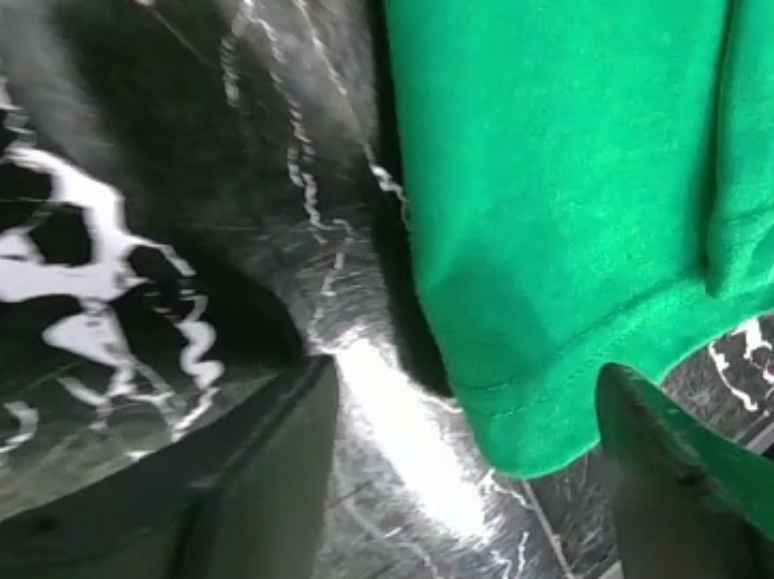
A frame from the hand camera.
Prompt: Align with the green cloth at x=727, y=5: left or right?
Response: right

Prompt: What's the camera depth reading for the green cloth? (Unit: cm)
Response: 16.8

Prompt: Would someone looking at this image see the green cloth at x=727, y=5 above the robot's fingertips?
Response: yes

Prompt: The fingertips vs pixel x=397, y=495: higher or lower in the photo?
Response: higher

